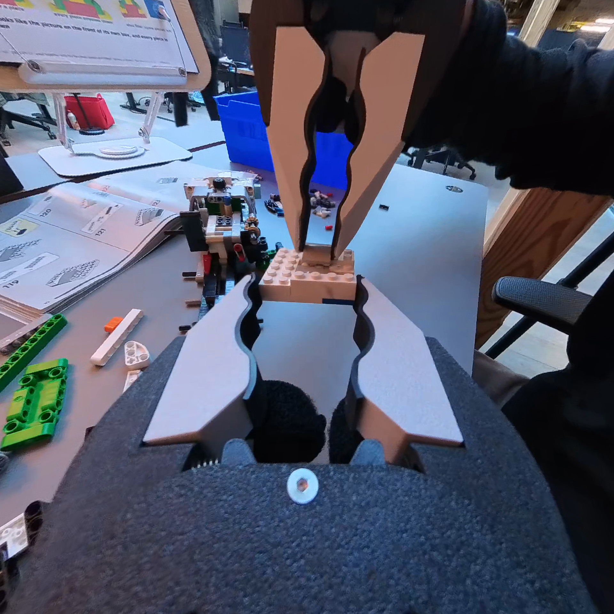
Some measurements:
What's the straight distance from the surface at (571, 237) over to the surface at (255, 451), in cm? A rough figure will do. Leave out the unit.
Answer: 91
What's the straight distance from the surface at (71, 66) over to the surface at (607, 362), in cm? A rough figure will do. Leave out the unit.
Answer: 69
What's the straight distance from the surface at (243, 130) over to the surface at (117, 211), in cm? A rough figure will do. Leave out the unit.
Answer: 28
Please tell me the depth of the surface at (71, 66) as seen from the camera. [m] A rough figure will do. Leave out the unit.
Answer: 0.33
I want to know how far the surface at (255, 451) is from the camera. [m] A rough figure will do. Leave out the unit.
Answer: 0.09
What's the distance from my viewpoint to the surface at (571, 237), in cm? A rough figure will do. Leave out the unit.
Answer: 65
